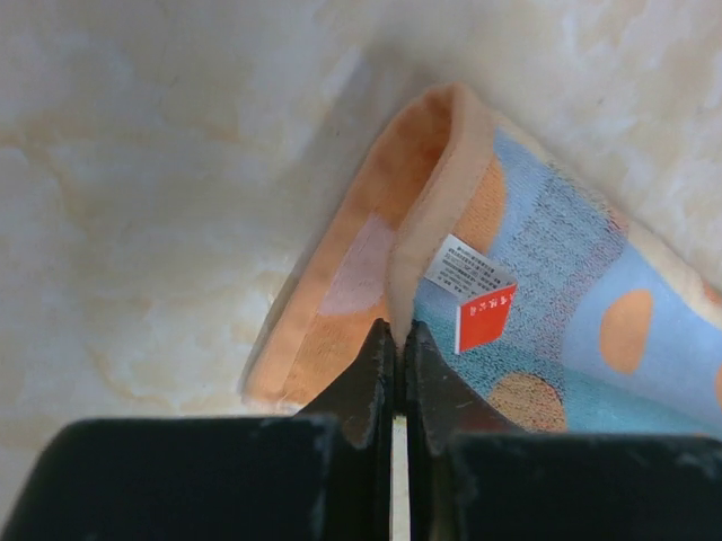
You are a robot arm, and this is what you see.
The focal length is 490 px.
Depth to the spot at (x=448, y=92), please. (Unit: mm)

Around 159 millimetres.

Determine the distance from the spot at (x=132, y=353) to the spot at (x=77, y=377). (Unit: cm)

Around 1.8 centimetres.

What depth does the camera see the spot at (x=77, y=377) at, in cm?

Around 16.3 centimetres.

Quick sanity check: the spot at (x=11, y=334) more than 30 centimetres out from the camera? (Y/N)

N.

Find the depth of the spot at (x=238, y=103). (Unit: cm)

Around 14.6 centimetres.

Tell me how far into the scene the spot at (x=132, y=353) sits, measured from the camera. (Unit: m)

Around 0.166 metres.

